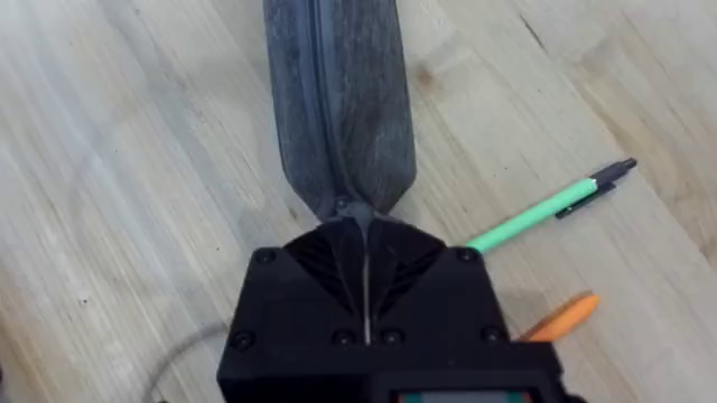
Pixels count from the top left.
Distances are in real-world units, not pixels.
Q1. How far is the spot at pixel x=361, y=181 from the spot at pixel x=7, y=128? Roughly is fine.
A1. Roughly 24 centimeters.

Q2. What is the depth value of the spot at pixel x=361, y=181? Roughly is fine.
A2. Roughly 22 centimeters.

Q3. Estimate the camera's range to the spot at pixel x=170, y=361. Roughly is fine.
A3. Roughly 25 centimeters.

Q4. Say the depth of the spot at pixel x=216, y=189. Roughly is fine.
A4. Roughly 27 centimeters.

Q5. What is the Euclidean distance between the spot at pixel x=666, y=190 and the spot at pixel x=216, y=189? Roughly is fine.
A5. Roughly 30 centimeters.

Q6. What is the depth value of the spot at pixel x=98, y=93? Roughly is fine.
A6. Roughly 28 centimeters.

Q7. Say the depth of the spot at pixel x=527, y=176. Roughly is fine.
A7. Roughly 27 centimeters.

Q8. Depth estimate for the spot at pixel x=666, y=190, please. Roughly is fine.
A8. Roughly 28 centimeters.

